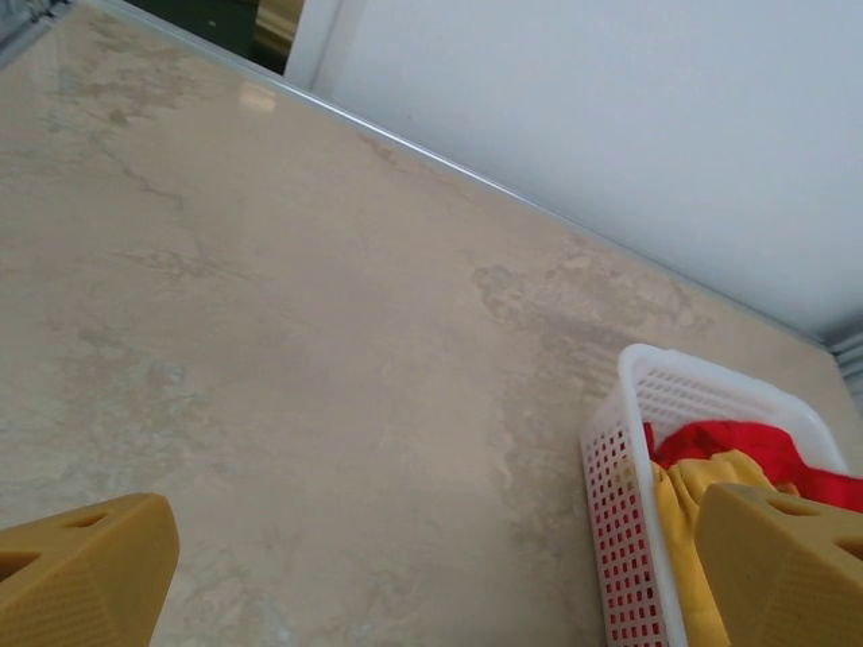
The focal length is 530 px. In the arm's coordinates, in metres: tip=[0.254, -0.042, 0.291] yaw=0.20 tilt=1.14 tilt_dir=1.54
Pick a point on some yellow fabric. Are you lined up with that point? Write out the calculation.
Yellow fabric: pixel (681, 485)
Going straight down, the gripper lands at: (209, 639)
Gap right in the picture ≈ 0.281 m
Gap up in the picture ≈ 0.096 m
Picture right, in the arm's axes = (cos(yaw), sin(yaw)) = (cos(0.20), sin(0.20)) = (0.980, 0.199)
Picture up, in the arm's axes = (-sin(yaw), cos(yaw)) = (-0.199, 0.980)
Move = gap right * picture right + gap up * picture up = 0.281 * (0.980, 0.199) + 0.096 * (-0.199, 0.980) = (0.256, 0.150) m
Target = tip + move = (0.254, -0.042) + (0.256, 0.150) = (0.510, 0.108) m
Length of the move = sqrt(0.256^2 + 0.150^2) = 0.297 m
Lined up (within 0.02 m)? 0.297 >= 0.02, so no
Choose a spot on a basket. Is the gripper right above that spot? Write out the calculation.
Basket: pixel (666, 390)
Going straight down, the gripper lands at: (209, 639)
Gap right in the picture ≈ 0.339 m
Gap up in the picture ≈ 0.203 m
Picture right, in the arm's axes = (cos(yaw), sin(yaw)) = (cos(0.20), sin(0.20)) = (0.980, 0.199)
Picture up, in the arm's axes = (-sin(yaw), cos(yaw)) = (-0.199, 0.980)
Move = gap right * picture right + gap up * picture up = 0.339 * (0.980, 0.199) + 0.203 * (-0.199, 0.980) = (0.292, 0.266) m
Target = tip + move = (0.254, -0.042) + (0.292, 0.266) = (0.546, 0.224) m
Length of the move = sqrt(0.292^2 + 0.266^2) = 0.395 m
Lined up (within 0.02 m)? 0.395 >= 0.02, so no
